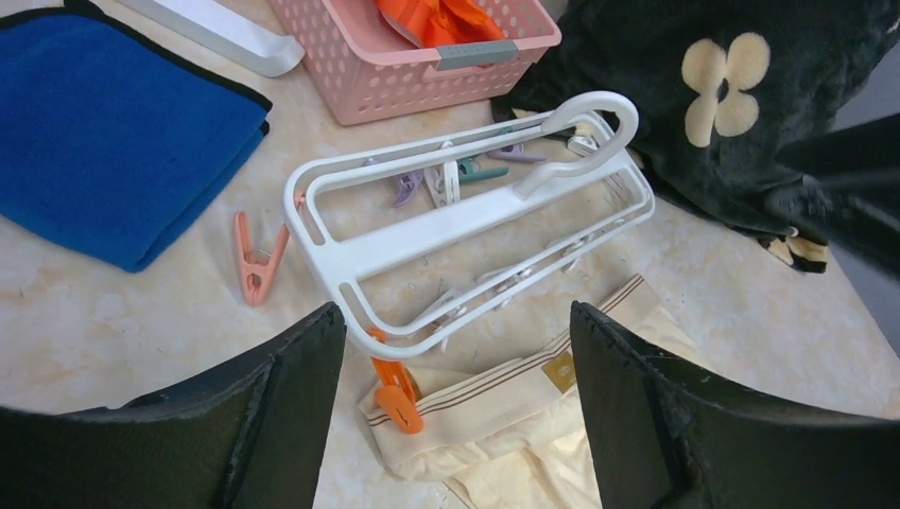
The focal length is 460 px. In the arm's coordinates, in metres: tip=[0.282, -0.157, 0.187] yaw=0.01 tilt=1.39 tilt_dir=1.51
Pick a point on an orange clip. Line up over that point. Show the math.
Orange clip: pixel (395, 397)
Where the gripper would land: (369, 395)
Offset right in the image ≈ 0.014 m
Offset up in the image ≈ -0.001 m
Image right, in the arm's axes = (cos(yaw), sin(yaw)) = (cos(0.01), sin(0.01)) = (1.000, 0.010)
Image up, in the arm's axes = (-sin(yaw), cos(yaw)) = (-0.010, 1.000)
Move = offset right × image right + offset up × image up = 0.014 × (1.000, 0.010) + (-0.001) × (-0.010, 1.000) = (0.014, -0.001) m
Goal = tip + move = (0.282, -0.157) + (0.014, -0.001) = (0.296, -0.158) m
Distance to move = √(0.014² + (-0.001)²) = 0.014 m
Lined up to begin with (within 0.02 m)? 0.014 < 0.02, so yes
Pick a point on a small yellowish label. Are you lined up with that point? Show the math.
Small yellowish label: pixel (557, 368)
Where the gripper would land: (369, 395)
Offset right in the image ≈ 0.137 m
Offset up in the image ≈ 0.034 m
Image right, in the arm's axes = (cos(yaw), sin(yaw)) = (cos(0.01), sin(0.01)) = (1.000, 0.010)
Image up, in the arm's axes = (-sin(yaw), cos(yaw)) = (-0.010, 1.000)
Move = offset right × image right + offset up × image up = 0.137 × (1.000, 0.010) + 0.034 × (-0.010, 1.000) = (0.137, 0.035) m
Goal = tip + move = (0.282, -0.157) + (0.137, 0.035) = (0.419, -0.122) m
Distance to move = √(0.137² + 0.035²) = 0.141 m
Lined up (within 0.02 m)? 0.141 ≥ 0.02, so no
